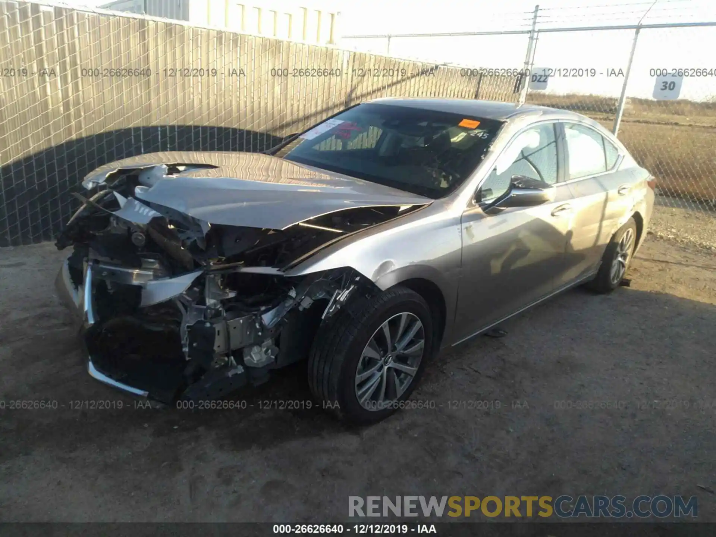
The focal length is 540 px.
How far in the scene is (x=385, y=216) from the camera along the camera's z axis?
310 cm

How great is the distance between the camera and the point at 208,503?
2.51 metres

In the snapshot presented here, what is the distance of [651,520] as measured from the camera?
8.74ft

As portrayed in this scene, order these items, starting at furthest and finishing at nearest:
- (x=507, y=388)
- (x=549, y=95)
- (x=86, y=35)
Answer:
(x=549, y=95) > (x=86, y=35) > (x=507, y=388)

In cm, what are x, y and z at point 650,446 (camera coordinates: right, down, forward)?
(172, 104, 318)

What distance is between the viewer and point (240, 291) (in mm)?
2801

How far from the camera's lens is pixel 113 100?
5.60m

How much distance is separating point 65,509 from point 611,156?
4.78 meters

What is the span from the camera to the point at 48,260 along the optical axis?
502 centimetres

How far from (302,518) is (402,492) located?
51 centimetres

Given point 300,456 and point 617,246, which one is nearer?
point 300,456

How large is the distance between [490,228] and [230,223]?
65.4 inches

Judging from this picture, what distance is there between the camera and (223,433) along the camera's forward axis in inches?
117

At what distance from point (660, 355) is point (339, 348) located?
2876 millimetres

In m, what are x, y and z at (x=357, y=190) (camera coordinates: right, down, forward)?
(0.00, -0.46, 3.19)

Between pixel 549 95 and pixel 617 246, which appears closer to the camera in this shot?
pixel 617 246

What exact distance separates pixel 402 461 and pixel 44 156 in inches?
181

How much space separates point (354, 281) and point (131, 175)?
1668 mm

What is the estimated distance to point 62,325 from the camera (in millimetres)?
3875

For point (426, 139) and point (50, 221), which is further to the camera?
point (50, 221)

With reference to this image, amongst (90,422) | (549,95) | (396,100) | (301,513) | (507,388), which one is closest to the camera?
(301,513)

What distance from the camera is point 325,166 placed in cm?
386

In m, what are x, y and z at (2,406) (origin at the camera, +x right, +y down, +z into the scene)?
(-1.98, 0.77, 3.01)
